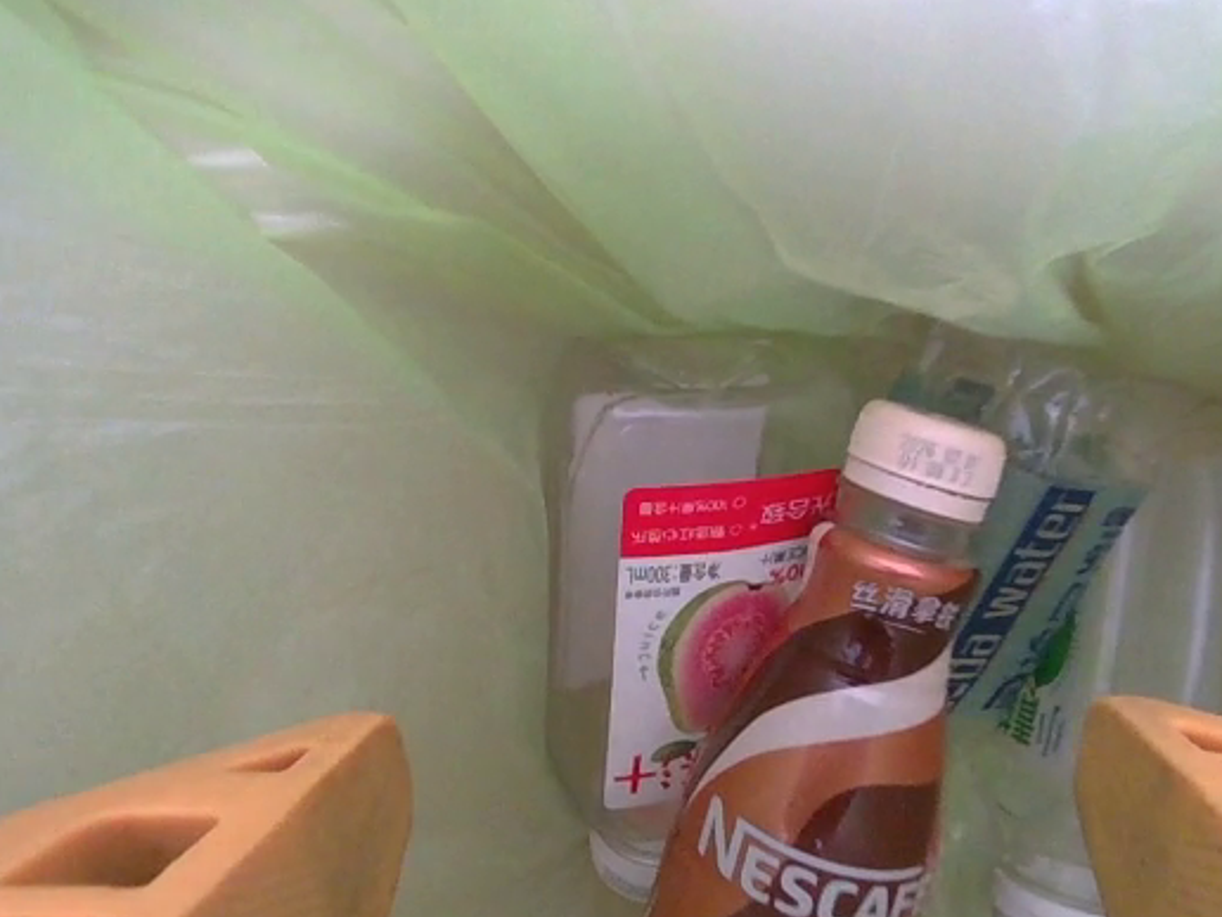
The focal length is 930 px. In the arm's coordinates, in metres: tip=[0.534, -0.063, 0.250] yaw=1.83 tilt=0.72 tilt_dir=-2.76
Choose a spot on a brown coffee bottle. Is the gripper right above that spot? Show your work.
Brown coffee bottle: pixel (820, 794)
Spot straight below the gripper: (783, 696)
Error right in the image ≈ 0.007 m
Error up in the image ≈ -0.018 m
Image right, in the arm's axes = (cos(yaw), sin(yaw)) = (cos(1.83), sin(1.83)) = (-0.256, 0.967)
Image up, in the arm's axes = (-sin(yaw), cos(yaw)) = (-0.967, -0.256)
Move = error right * image right + error up * image up = 0.007 * (-0.256, 0.967) + (-0.018) * (-0.967, -0.256) = (0.016, 0.011) m
Goal = tip + move = (0.534, -0.063) + (0.016, 0.011) = (0.550, -0.052) m
Distance to move = sqrt(0.016^2 + 0.011^2) = 0.019 m
Lined up (within 0.02 m)? 0.019 < 0.02, so yes
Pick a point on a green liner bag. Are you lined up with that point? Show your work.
Green liner bag: pixel (692, 58)
Spot straight below the gripper: (783, 696)
Error right in the image ≈ -0.008 m
Error up in the image ≈ 0.093 m
Image right, in the arm's axes = (cos(yaw), sin(yaw)) = (cos(1.83), sin(1.83)) = (-0.256, 0.967)
Image up, in the arm's axes = (-sin(yaw), cos(yaw)) = (-0.967, -0.256)
Move = error right * image right + error up * image up = -0.008 * (-0.256, 0.967) + 0.093 * (-0.967, -0.256) = (-0.088, -0.032) m
Goal = tip + move = (0.534, -0.063) + (-0.088, -0.032) = (0.446, -0.095) m
Distance to move = sqrt((-0.088)^2 + (-0.032)^2) = 0.094 m
Lined up (within 0.02 m)? 0.094 >= 0.02, so no
